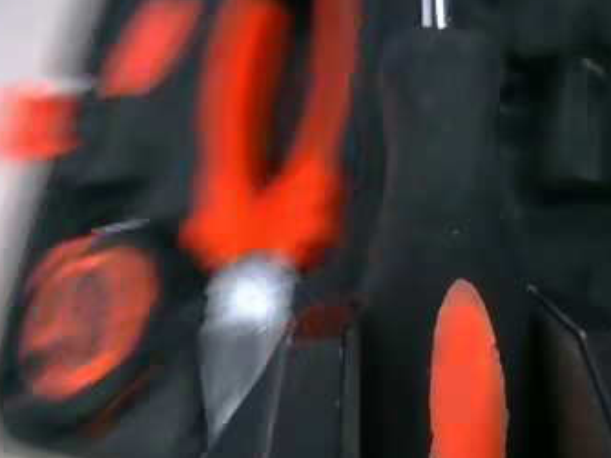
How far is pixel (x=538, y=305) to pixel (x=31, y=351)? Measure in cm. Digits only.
18.4
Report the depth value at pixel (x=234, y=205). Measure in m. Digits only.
0.200
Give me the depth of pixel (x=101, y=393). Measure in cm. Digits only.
20.6
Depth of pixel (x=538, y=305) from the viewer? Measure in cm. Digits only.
8.2
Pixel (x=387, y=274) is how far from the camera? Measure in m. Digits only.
0.085
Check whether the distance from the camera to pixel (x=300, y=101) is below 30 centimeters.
yes
